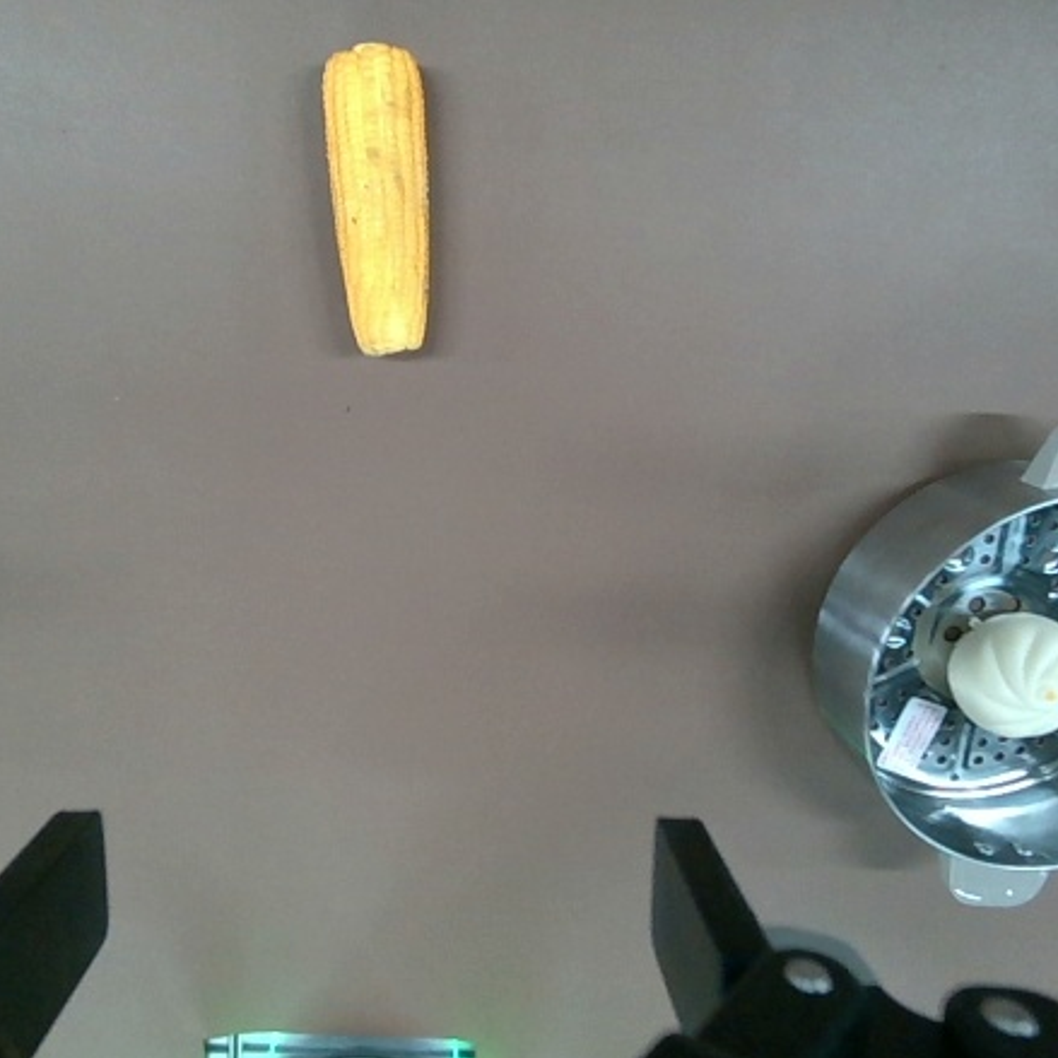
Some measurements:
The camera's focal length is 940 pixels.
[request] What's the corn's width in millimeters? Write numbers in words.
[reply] Forty-eight millimetres
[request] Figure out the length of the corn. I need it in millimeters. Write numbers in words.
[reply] One hundred fifty-two millimetres
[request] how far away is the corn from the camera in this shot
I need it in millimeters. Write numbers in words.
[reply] Four hundred sixty-four millimetres
